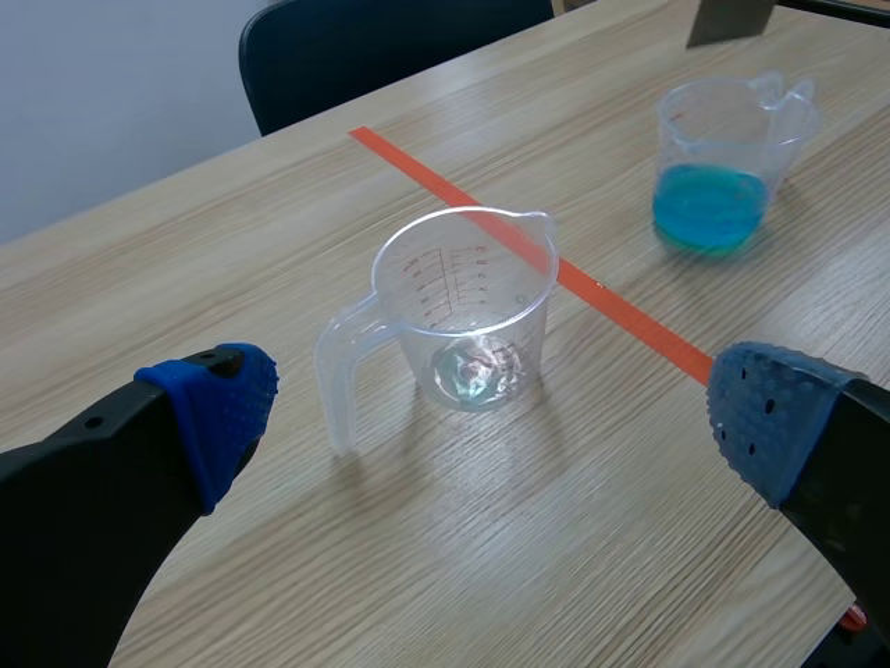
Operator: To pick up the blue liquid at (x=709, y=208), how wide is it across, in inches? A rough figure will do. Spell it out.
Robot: three inches
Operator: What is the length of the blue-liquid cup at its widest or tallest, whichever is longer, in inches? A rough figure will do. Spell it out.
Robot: five inches
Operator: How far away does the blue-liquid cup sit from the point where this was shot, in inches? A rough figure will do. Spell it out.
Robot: sixteen inches
